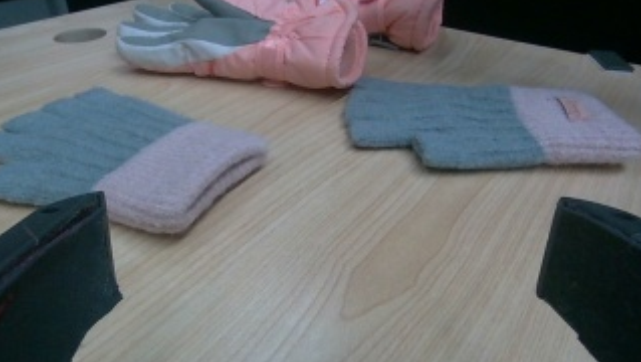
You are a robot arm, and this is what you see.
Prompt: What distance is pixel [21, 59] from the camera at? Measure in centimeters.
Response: Pixel [21, 59] sits about 35.5 centimeters away.

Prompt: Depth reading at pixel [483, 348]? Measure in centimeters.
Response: The depth is 14.8 centimeters.

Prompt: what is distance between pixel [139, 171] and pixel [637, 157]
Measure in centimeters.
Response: Approximately 26.3 centimeters.

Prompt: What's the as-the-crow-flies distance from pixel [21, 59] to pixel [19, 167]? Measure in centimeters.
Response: Straight line: 20.6 centimeters.

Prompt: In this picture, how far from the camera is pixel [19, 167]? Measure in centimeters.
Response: Approximately 20.8 centimeters.

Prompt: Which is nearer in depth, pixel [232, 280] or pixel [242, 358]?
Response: Pixel [242, 358] is nearer.

